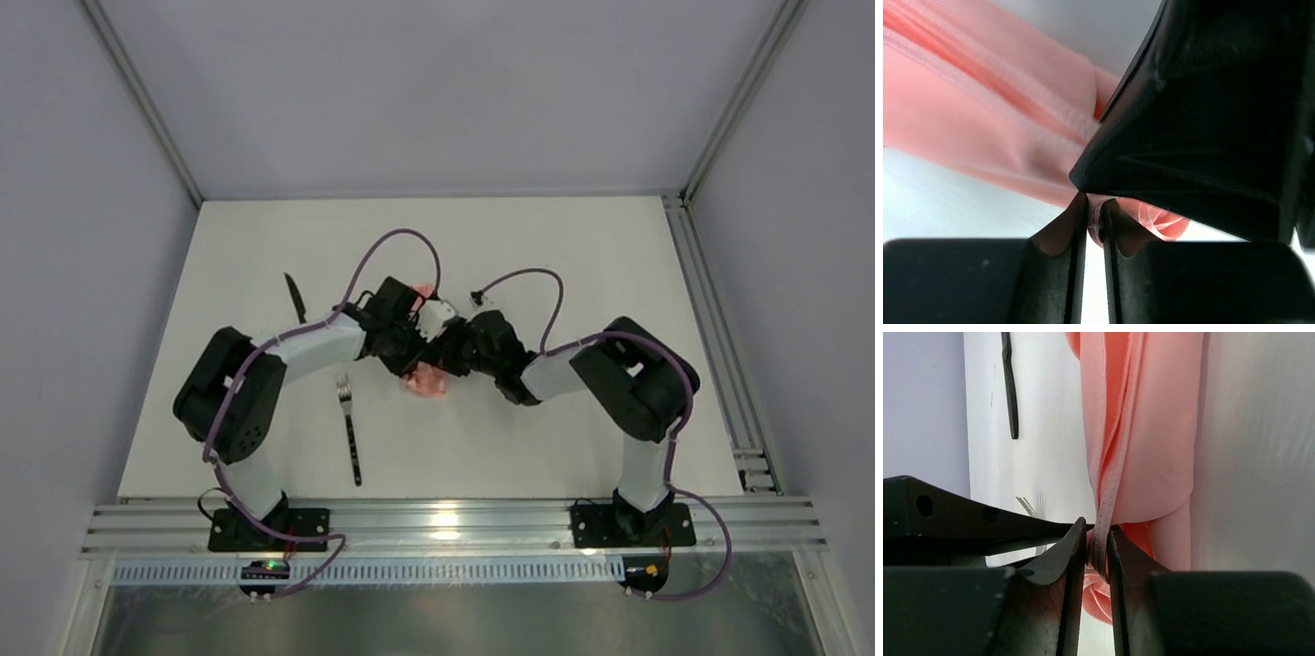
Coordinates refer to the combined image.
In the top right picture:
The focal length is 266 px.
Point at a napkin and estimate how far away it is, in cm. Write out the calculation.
Location: (984, 121)
Opposite edges: (954, 169), (1011, 13)
Size in pixels = √((1011 - 954)² + (169 - 13)²) = 166 px
Real size ≈ 8.9 cm
Distance from the camera = focal length × real size / size in pixels = 266 × 8.9 / 166 = 14.3 cm
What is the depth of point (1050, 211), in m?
0.164
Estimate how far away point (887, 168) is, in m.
0.151
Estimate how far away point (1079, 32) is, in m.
0.131
